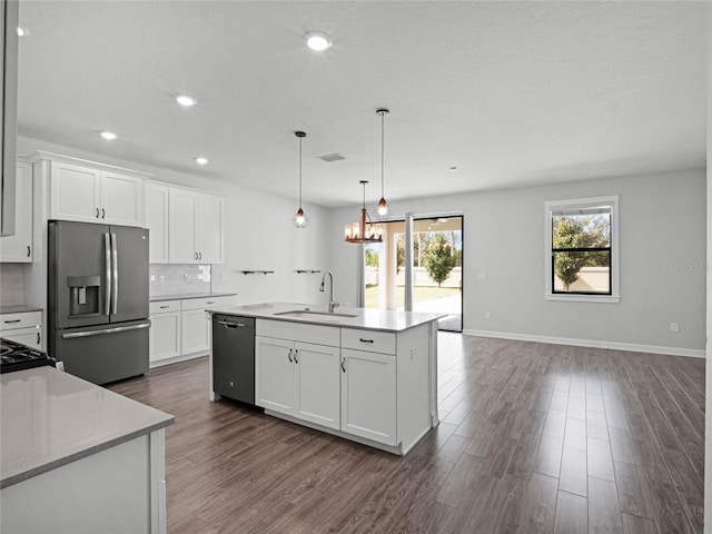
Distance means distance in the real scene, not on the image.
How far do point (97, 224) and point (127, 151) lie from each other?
1038 millimetres

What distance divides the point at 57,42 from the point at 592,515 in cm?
404

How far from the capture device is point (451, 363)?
502cm

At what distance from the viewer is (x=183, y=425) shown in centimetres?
307

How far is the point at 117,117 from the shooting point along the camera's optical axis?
3.41m

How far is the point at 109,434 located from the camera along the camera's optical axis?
38.3 inches

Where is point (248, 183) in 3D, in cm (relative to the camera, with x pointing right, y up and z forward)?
(-174, 136, 613)

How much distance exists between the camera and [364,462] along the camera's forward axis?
2.49m

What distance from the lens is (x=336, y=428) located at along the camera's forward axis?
281cm

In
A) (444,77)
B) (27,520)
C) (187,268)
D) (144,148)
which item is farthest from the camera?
(187,268)

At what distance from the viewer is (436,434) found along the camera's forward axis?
9.59 feet

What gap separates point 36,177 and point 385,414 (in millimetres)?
3976

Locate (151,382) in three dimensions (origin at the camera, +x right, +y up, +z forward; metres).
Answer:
(-2.27, -1.28, 4.20)

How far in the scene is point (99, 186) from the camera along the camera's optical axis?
13.3 ft

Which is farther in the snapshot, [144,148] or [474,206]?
[474,206]

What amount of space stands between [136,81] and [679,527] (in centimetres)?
424

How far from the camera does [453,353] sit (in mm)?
5559

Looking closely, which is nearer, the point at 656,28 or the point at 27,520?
the point at 27,520

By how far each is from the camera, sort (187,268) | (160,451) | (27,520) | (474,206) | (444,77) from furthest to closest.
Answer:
(474,206) > (187,268) > (444,77) > (160,451) > (27,520)

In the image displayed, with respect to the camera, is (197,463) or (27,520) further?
(197,463)

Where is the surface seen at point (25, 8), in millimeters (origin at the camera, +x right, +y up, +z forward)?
(-1733, 1354, 1980)

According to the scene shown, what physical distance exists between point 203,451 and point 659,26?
12.7ft

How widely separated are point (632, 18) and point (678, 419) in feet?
10.0
